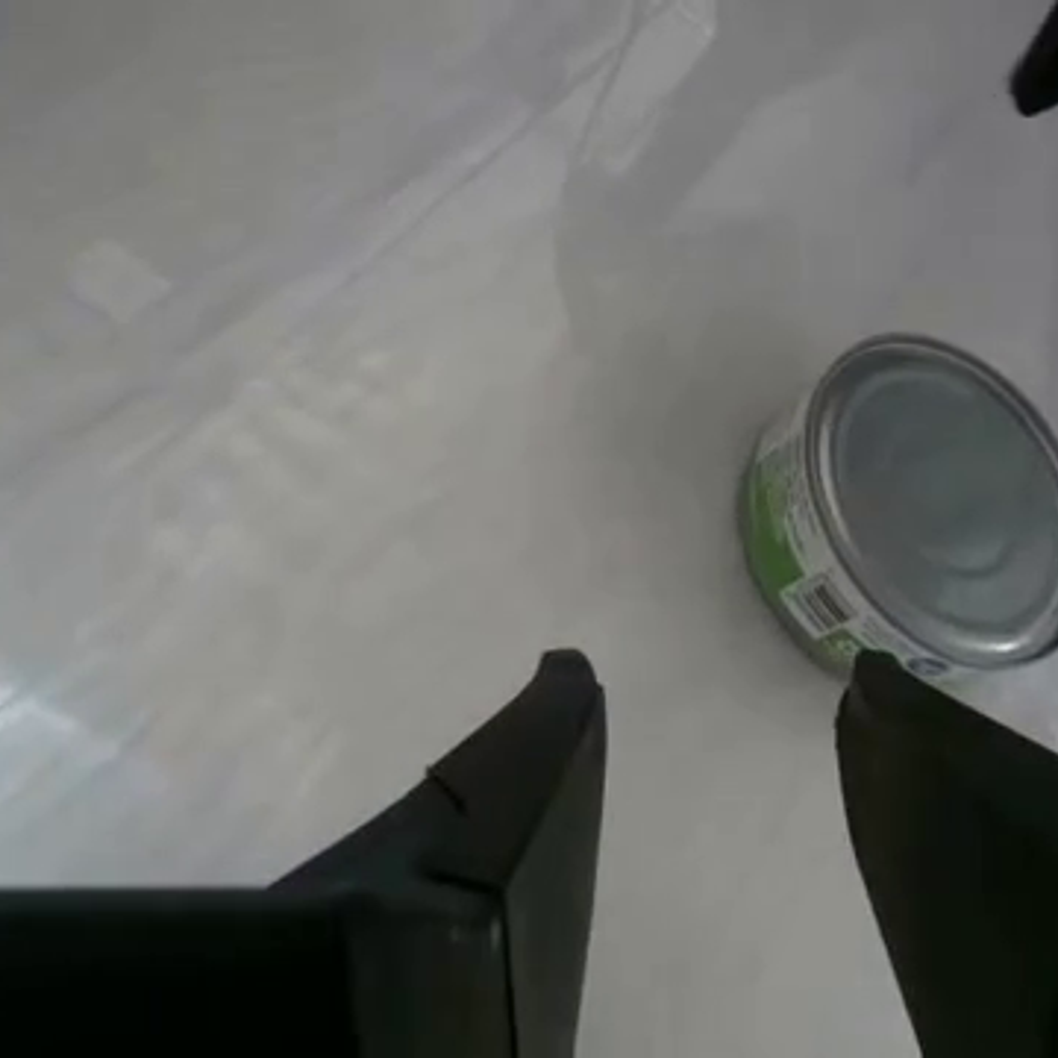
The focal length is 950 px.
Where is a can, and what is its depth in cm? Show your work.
Pixel: (918, 515)
Edges: (797, 406), (1044, 653)
Span in pixels = √((1044 − 797)² + (653 − 406)²) = 349 px
Actual span ≈ 8.0 cm
Depth = focal length × actual span ÷ span in pixels = 950 × 8.0 ÷ 349 = 21.8 cm
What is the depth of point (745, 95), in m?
0.296
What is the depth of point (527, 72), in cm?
25.9
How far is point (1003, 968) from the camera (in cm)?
6.8
